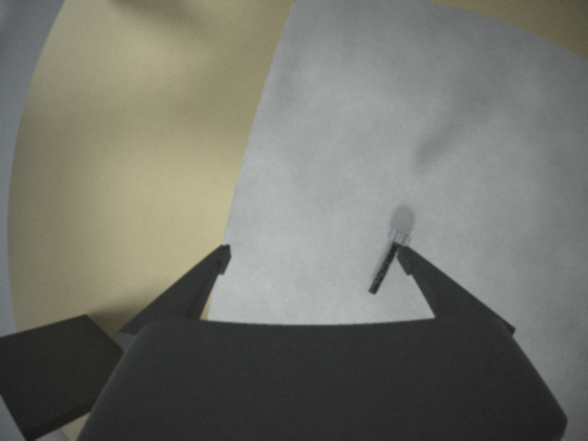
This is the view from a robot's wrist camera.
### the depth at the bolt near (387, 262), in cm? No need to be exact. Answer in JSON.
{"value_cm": 21}

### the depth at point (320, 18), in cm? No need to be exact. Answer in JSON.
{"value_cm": 23}

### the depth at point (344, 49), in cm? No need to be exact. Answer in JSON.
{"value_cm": 22}

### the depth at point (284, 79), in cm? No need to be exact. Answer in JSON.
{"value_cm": 24}

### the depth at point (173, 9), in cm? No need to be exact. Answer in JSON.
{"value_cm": 122}

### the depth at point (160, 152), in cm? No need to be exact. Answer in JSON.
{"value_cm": 122}

